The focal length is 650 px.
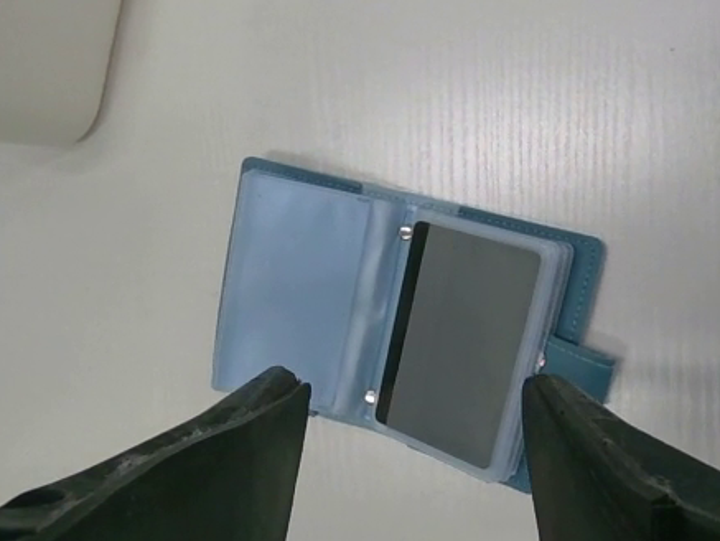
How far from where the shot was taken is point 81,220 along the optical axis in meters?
0.357

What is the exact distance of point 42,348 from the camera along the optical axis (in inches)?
14.94

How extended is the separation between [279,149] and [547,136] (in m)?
0.120

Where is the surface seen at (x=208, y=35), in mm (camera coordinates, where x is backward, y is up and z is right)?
(-310, 108, -69)

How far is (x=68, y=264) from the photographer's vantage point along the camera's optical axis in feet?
1.196

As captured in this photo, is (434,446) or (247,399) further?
(434,446)

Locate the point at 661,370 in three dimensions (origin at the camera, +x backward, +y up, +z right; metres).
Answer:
(-0.222, -0.036, 0.109)

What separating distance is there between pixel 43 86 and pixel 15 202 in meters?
0.101

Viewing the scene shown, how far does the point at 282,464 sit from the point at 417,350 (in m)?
0.136

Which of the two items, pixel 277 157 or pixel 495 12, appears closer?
pixel 495 12

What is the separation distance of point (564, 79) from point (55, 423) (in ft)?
1.071

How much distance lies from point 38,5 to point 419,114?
6.76 inches

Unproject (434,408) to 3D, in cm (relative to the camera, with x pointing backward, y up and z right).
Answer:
(-25.4, -5.5, 3.0)

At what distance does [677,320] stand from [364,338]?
121 mm

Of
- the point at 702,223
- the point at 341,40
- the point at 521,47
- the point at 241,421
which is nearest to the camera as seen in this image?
the point at 241,421

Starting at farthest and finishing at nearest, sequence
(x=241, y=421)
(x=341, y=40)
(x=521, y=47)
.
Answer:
(x=341, y=40) > (x=521, y=47) > (x=241, y=421)

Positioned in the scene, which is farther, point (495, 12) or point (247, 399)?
point (495, 12)

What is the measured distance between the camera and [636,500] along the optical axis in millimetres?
69

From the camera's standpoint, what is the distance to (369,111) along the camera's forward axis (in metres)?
0.273

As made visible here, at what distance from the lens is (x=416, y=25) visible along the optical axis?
261 millimetres

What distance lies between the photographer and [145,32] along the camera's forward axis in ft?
1.074

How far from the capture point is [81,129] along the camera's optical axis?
0.339m

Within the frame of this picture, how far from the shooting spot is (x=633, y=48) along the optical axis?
22.2 centimetres
